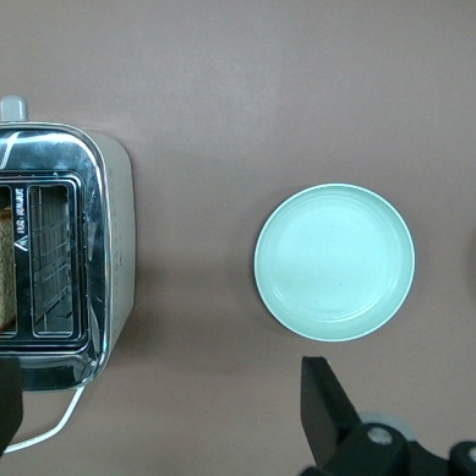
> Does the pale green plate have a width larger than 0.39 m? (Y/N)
N.
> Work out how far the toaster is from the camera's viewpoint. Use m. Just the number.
0.43
